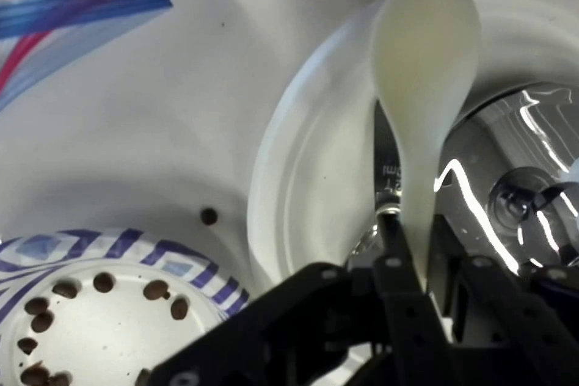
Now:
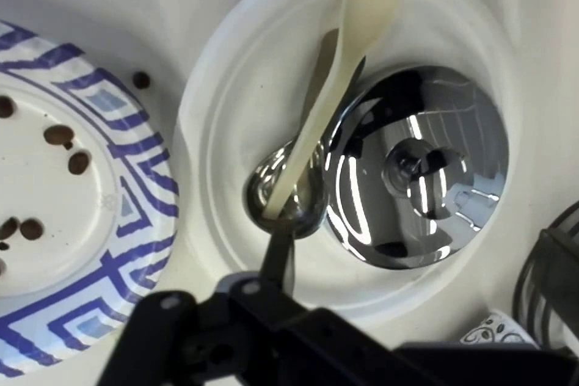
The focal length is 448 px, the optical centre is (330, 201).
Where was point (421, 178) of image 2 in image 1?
[538, 212]
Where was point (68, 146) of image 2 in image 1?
[167, 296]
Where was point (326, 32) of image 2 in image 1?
[373, 98]
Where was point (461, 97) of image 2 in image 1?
[563, 104]
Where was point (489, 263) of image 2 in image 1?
out of view
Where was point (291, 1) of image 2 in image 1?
[325, 88]
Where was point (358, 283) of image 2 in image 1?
hidden
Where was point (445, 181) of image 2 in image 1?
[571, 203]
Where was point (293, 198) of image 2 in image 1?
hidden
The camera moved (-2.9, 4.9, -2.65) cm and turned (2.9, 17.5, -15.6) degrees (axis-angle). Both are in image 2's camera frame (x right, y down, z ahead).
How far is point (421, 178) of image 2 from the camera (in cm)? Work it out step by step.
Same point in image 1: (538, 212)
Lens distortion: small
Corrected for the turn = (538, 212) rotated by (-2.9, -17.5, 15.6) degrees = (378, 266)
Parallax in y = 266 - 178 = 88 px
Pixels from centre = 266 - 201 = 65 px
Depth = (focal length * move down - pixels from centre * move ahead) / parallax = (448 * 4.9 - 65 * (-2.65)) / 88 = (2195.2 - (-172.25)) / 88 = 2367.45 / 88 = 26.9 cm
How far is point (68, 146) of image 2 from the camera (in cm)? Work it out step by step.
Same point in image 1: (167, 296)
Lens distortion: small
Corrected for the turn = (167, 296) rotated by (-2.9, -17.5, 15.6) degrees = (-44, 262)
Parallax in y = 262 - 146 = 116 px
Pixels from centre = 262 - 201 = 61 px
Depth = (focal length * move down - pixels from centre * move ahead) / parallax = (448 * 4.9 - 61 * (-2.65)) / 116 = (2195.2 - (-161.65)) / 116 = 2356.85 / 116 = 20.3 cm
